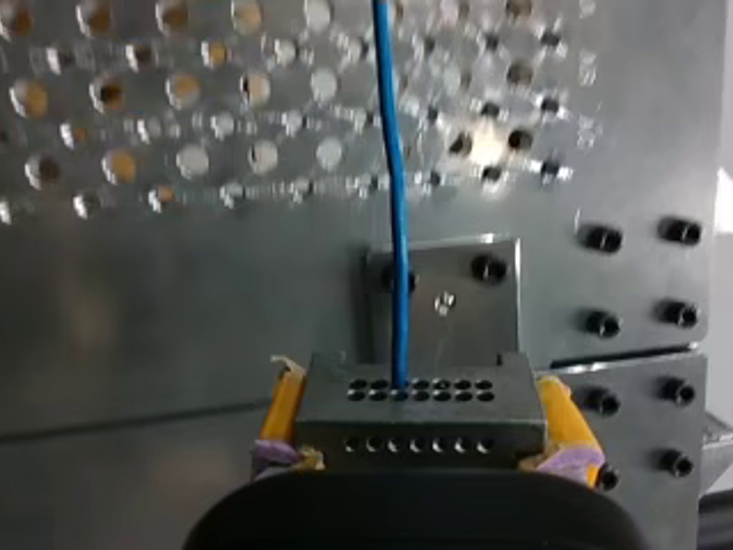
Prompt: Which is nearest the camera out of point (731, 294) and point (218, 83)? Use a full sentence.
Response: From the camera's viewpoint, the closer of point (731, 294) and point (218, 83) is point (218, 83).

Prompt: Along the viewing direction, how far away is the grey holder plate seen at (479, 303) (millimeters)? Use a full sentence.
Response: The grey holder plate seen at (479, 303) appears at a camera distance of 222 millimetres.

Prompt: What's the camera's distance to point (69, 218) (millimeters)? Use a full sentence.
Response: Point (69, 218) has a depth from the camera of 202 millimetres.

